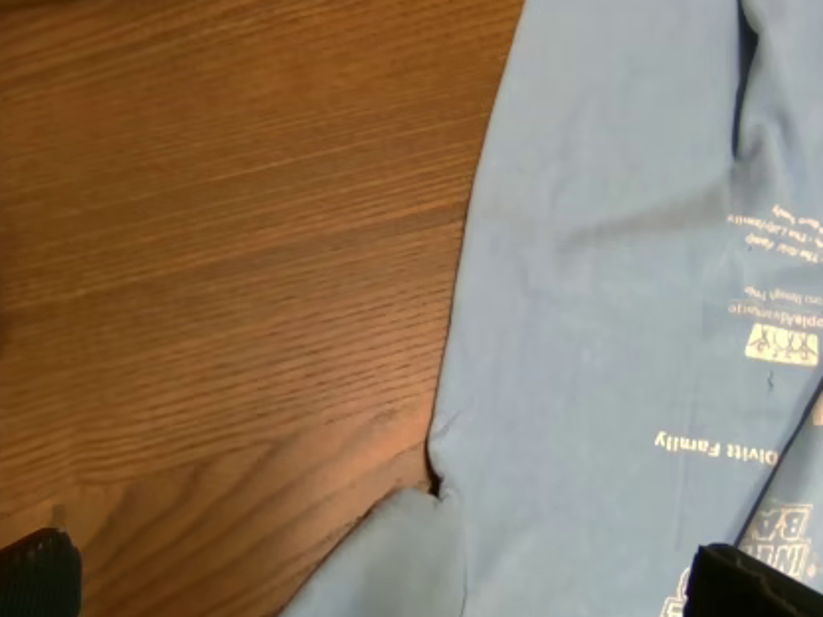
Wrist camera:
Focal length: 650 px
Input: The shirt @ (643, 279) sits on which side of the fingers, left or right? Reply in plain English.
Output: Confirmed: right.
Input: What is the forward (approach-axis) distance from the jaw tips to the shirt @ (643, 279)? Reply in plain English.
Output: The shirt @ (643, 279): 24 centimetres.
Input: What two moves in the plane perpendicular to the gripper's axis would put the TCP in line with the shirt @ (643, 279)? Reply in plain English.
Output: The gripper should go 13 centimetres right and 5 centimetres down.
